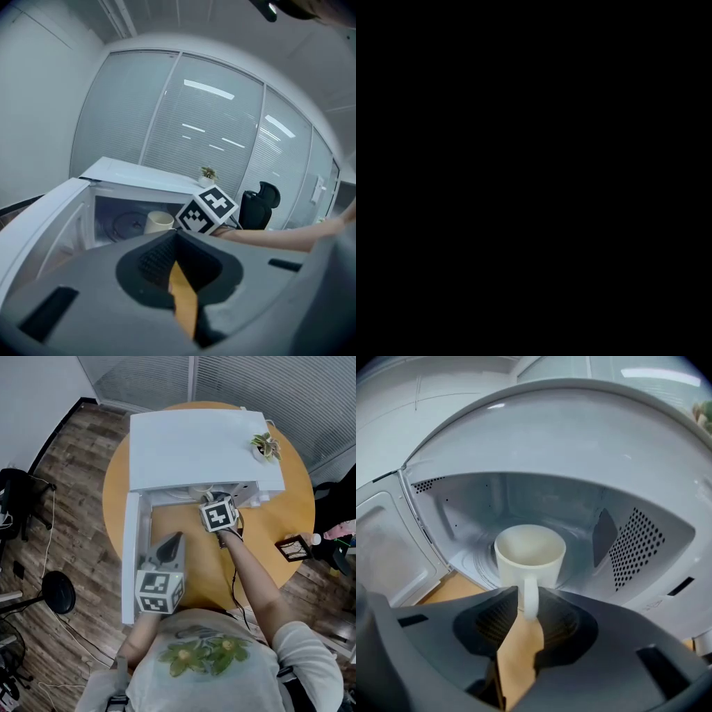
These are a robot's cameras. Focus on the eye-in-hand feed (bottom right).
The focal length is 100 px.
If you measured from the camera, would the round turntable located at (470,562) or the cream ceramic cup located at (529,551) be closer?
cream ceramic cup
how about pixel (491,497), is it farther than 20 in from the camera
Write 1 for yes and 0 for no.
0
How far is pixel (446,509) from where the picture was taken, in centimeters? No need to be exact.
17
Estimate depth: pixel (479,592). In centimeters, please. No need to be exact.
20
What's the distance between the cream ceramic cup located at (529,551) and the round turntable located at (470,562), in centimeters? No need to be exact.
15
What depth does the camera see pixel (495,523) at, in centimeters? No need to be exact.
32
